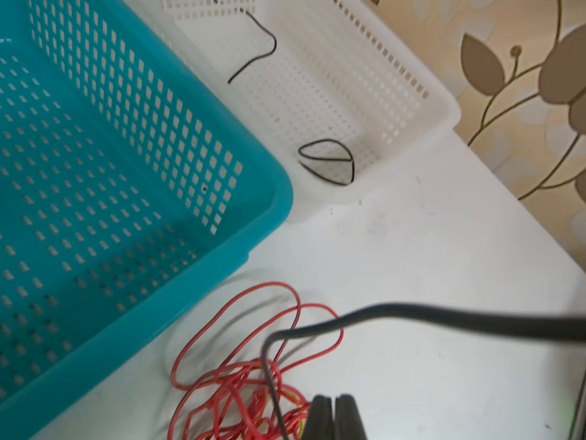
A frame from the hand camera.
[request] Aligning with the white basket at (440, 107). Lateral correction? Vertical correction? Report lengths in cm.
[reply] right by 13.2, up by 4.4
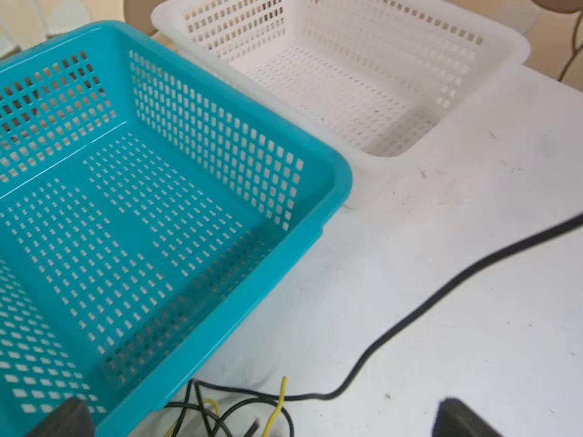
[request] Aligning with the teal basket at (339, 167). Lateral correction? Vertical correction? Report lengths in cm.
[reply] right by 5.9, up by 0.4
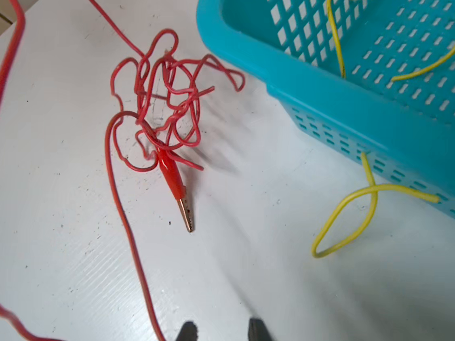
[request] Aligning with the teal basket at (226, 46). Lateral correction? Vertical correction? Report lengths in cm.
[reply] right by 0.4, up by 8.3
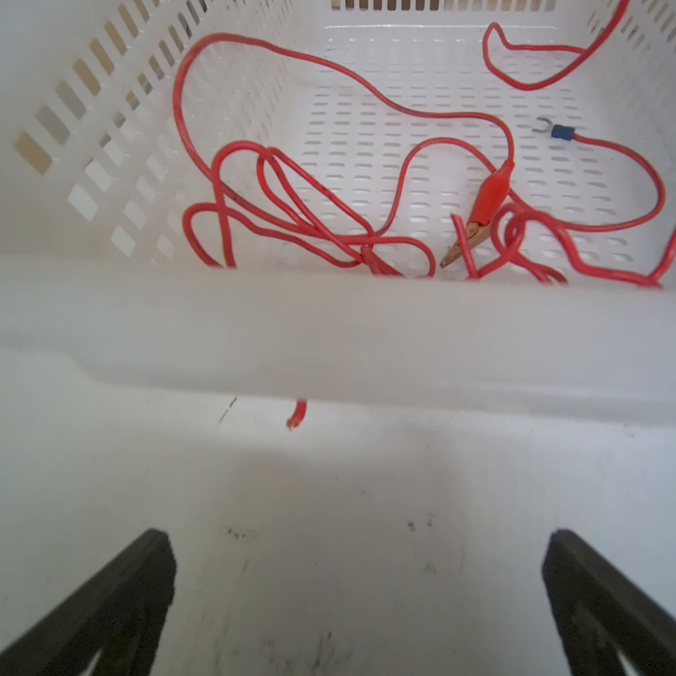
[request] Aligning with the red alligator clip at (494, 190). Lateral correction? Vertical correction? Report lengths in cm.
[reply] right by 7.0, up by 6.4
